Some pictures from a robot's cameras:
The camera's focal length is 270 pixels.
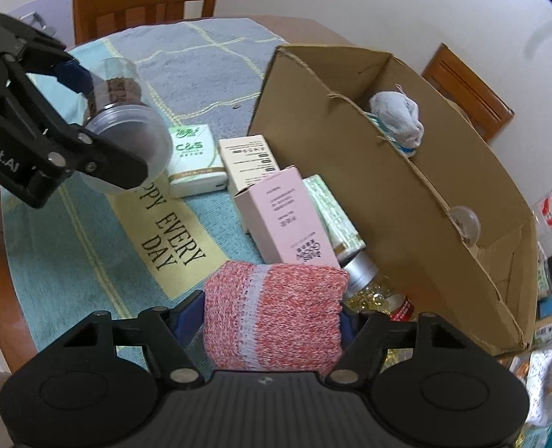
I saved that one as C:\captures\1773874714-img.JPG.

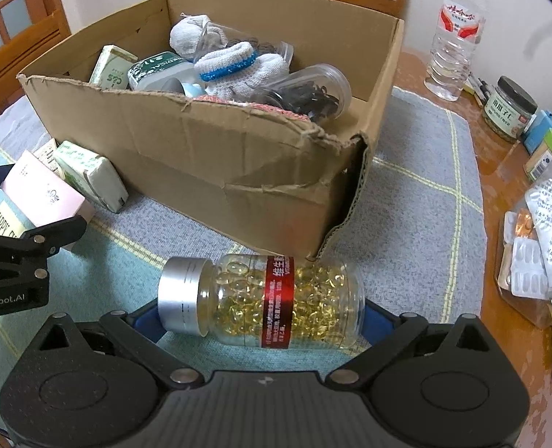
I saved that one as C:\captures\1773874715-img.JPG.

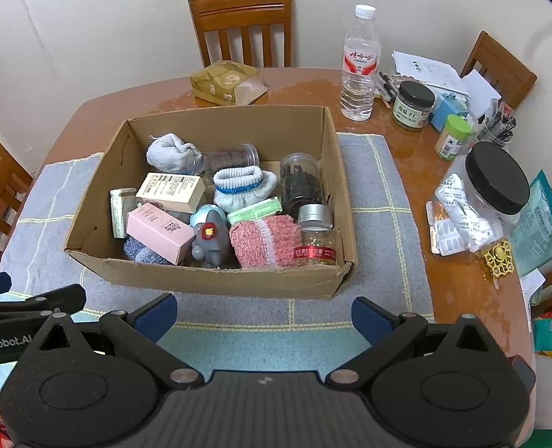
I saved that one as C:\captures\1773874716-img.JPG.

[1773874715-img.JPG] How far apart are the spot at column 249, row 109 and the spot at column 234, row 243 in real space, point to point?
10.5 centimetres
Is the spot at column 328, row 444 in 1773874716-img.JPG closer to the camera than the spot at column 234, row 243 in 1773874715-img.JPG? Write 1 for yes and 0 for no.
1
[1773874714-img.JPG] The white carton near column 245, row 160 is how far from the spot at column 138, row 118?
10.8 centimetres
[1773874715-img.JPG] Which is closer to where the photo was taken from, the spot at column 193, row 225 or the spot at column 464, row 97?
The spot at column 193, row 225
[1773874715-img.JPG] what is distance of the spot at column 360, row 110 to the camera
25.2 centimetres
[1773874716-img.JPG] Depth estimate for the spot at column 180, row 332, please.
28.3 centimetres
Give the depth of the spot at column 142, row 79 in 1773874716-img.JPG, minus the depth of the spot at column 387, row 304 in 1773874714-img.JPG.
85.9 centimetres
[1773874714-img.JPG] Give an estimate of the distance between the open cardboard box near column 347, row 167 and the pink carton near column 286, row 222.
5.7 centimetres
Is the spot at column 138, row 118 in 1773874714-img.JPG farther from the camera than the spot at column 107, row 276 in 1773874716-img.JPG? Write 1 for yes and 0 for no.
0
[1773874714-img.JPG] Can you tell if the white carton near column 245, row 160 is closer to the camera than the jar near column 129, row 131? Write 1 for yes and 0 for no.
0
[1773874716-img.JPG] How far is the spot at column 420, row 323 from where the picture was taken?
8.0 centimetres
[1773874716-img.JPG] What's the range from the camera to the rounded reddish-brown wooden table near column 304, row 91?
52.2 centimetres
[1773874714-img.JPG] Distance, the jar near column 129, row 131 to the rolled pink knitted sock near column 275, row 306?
10.6 centimetres
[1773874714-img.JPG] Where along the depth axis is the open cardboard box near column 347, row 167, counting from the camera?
17.5 centimetres
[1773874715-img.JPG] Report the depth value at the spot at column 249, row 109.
7.6 centimetres
